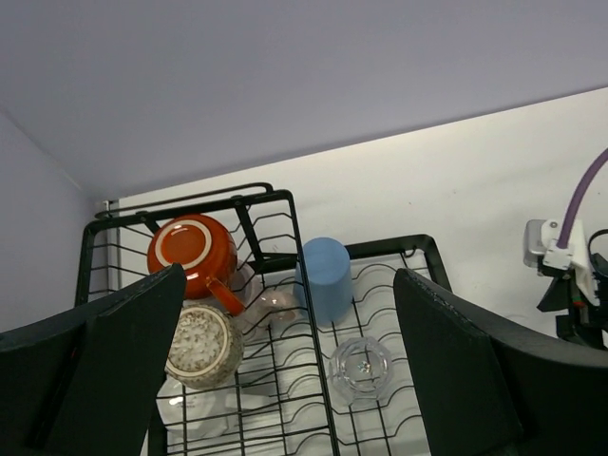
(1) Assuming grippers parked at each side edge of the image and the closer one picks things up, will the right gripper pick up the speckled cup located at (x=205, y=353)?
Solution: no
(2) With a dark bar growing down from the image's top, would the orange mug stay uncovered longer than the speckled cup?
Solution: no
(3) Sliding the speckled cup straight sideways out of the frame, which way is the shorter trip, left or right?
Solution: left
